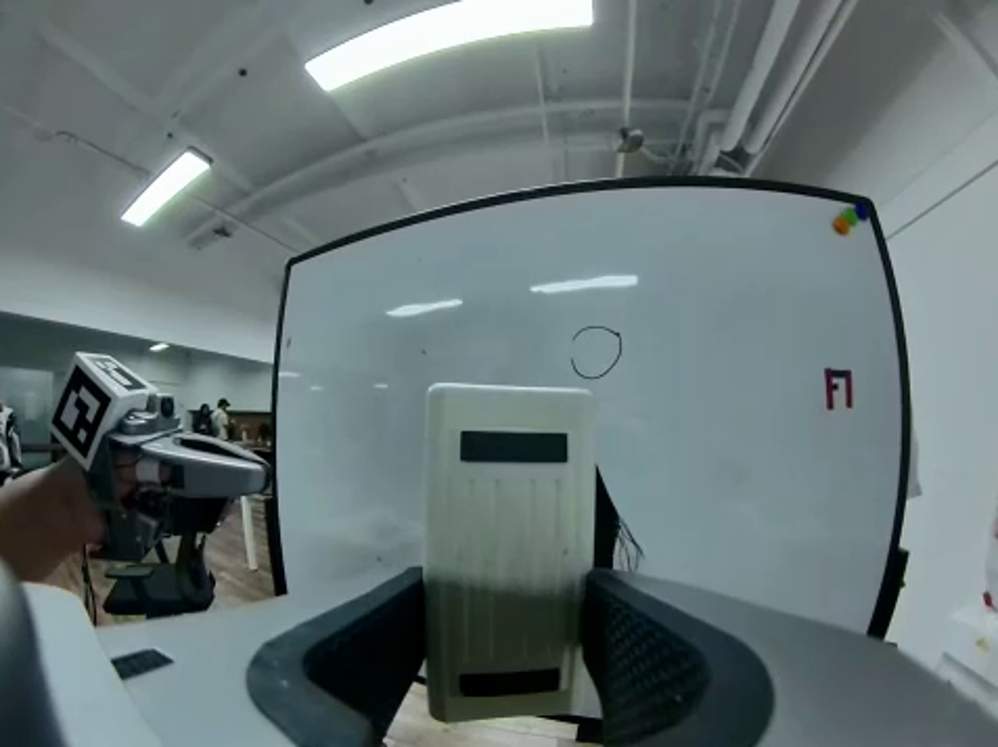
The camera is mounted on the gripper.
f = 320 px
<question>Tell me the width of the circle @ (597,354) in the real world.</question>
<answer>Something like 7.6 centimetres.</answer>
<question>Estimate the distance from the camera to the white eraser @ (507,547).</question>
<answer>9.1 centimetres.</answer>
